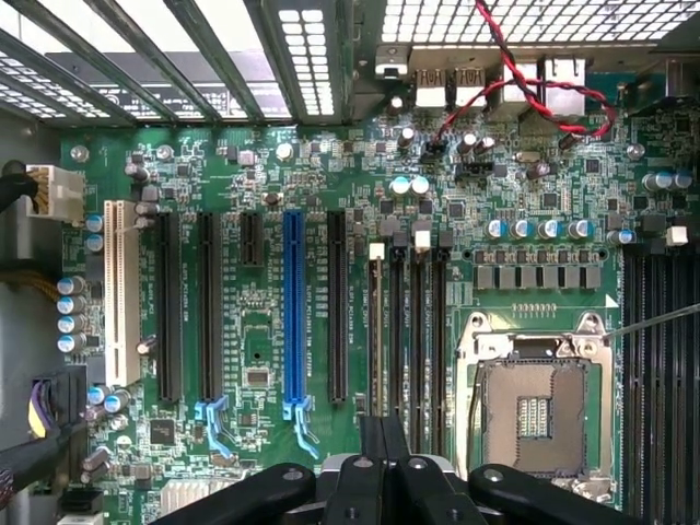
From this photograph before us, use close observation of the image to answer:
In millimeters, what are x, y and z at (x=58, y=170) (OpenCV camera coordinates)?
(-130, -43, 190)

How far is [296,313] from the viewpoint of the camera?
20.2 centimetres

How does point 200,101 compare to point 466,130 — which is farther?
point 466,130

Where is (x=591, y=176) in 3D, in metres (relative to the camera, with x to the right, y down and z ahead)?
(0.119, -0.045, 0.209)

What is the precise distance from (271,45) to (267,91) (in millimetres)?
81

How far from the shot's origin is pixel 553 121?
0.113 meters

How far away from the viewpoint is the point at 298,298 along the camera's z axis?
7.88 inches

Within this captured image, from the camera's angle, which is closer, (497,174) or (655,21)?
(655,21)

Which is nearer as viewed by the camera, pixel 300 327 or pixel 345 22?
pixel 345 22

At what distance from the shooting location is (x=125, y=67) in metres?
0.208

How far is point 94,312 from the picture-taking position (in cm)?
20.9

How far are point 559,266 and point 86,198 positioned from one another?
9.14 inches

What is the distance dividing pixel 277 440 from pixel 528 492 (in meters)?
0.150

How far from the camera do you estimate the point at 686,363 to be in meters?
0.208

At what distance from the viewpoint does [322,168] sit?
21.0cm

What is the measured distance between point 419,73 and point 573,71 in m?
0.064

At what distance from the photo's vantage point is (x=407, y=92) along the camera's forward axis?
206 millimetres
